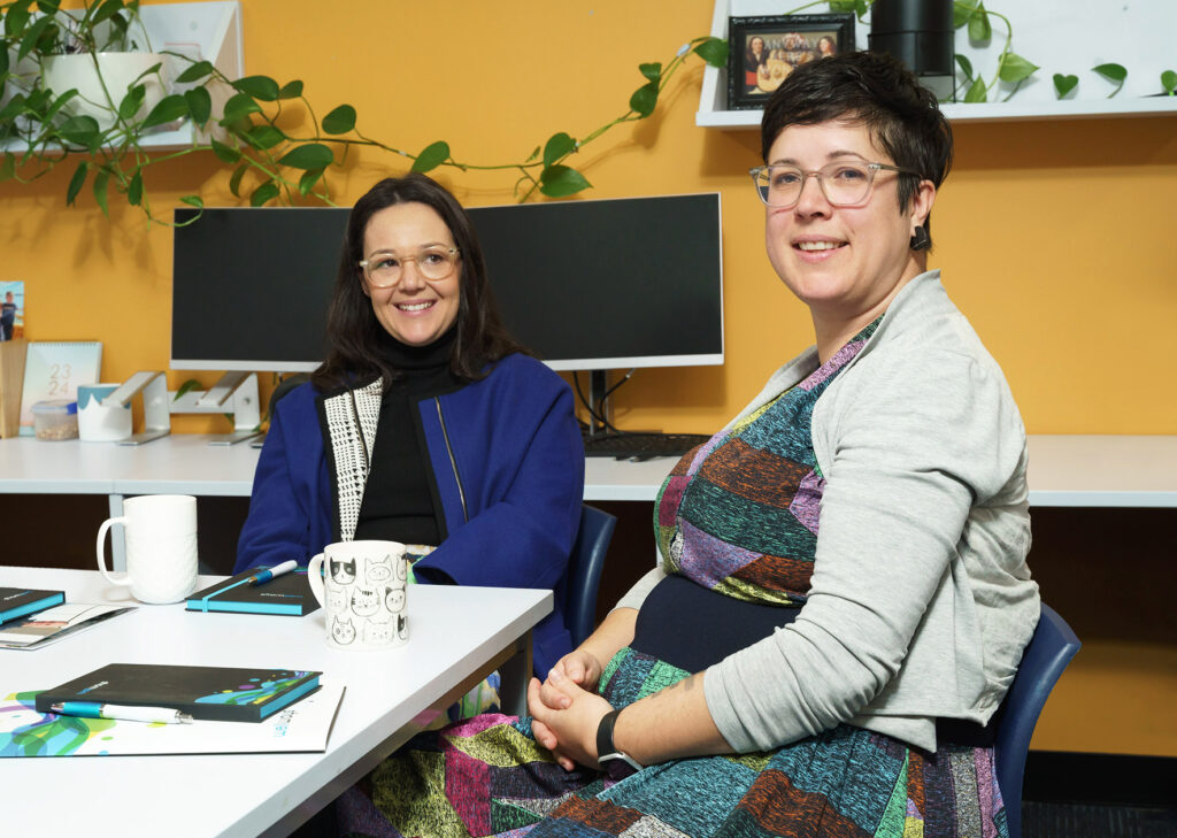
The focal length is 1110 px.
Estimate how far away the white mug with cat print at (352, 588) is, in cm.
106.2
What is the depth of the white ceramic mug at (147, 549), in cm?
123.9
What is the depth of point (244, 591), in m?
1.225
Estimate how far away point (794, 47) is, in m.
2.391
